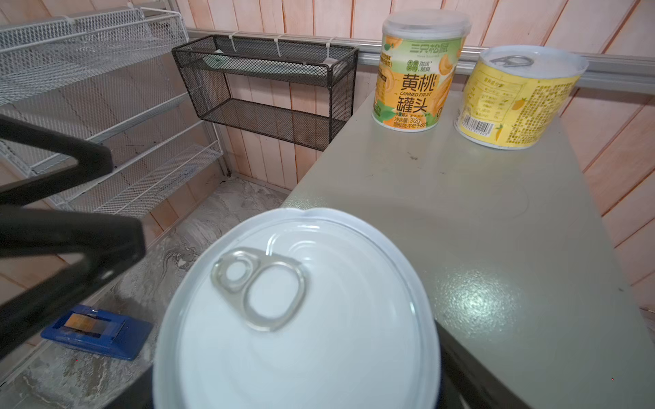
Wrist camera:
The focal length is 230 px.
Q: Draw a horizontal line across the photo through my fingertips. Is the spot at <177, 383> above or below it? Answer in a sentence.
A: The spot at <177, 383> appears below the fingertips in the photo.
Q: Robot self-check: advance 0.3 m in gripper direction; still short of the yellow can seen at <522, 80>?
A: No
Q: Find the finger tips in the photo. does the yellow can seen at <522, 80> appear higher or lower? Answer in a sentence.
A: In the photo, the yellow can seen at <522, 80> appears higher than the finger tips.
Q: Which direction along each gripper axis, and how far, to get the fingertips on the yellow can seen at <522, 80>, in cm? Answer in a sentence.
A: The hand-frame displacement from the fingertips to the yellow can seen at <522, 80> is 16.8 cm to the right, 8.6 cm up and 13.7 cm forward.
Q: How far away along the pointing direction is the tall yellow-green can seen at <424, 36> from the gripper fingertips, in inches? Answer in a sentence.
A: Ignoring sideways offset, the tall yellow-green can seen at <424, 36> is ahead of the fingertips along the gripper's pointing direction by 6.4 in.
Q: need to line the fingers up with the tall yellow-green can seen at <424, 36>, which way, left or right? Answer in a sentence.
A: With respect to the fingers, the tall yellow-green can seen at <424, 36> is located on the right.
